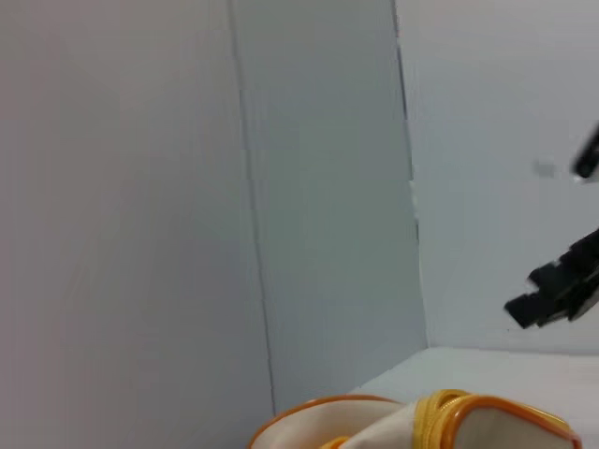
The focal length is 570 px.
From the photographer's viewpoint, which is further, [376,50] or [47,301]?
[376,50]

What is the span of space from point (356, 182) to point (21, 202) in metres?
0.486

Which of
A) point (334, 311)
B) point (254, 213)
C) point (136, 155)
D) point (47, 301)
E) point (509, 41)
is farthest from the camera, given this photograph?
point (509, 41)

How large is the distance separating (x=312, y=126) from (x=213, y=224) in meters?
0.225

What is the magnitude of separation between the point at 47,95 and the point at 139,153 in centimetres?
9.0

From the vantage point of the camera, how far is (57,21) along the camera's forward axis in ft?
1.468

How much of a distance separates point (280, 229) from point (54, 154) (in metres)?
0.282

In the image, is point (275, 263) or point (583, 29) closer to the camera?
point (275, 263)

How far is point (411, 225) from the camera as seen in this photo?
37.03 inches

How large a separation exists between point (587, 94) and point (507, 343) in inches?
14.99

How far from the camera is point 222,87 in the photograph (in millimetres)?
593

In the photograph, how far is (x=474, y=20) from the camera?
86.6 centimetres

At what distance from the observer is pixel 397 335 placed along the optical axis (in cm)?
87.7

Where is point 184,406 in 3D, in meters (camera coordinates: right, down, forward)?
(-0.099, 0.164, 0.523)

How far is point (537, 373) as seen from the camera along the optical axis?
75.9 cm

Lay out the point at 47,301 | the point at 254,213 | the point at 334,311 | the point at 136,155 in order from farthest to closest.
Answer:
the point at 334,311 → the point at 254,213 → the point at 136,155 → the point at 47,301

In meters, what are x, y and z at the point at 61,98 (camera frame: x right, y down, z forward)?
(-0.179, -0.100, 0.445)

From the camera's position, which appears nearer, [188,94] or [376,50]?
[188,94]

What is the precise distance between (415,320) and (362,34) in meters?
0.455

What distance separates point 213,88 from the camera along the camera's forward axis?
0.582m

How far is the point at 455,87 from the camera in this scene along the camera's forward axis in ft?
2.937

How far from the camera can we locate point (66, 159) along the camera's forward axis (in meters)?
0.445

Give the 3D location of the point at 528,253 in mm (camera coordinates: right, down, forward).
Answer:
(350, 39, 857)
